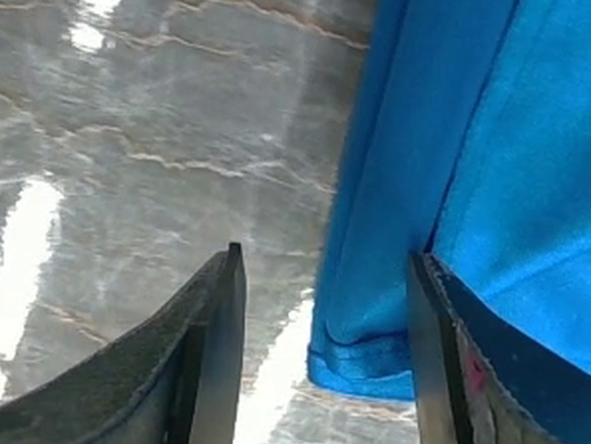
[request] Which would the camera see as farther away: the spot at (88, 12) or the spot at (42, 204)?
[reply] I think the spot at (42, 204).
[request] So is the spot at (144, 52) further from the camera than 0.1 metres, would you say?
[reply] Yes
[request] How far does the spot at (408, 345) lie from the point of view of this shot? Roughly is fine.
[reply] The depth is 0.15 metres.
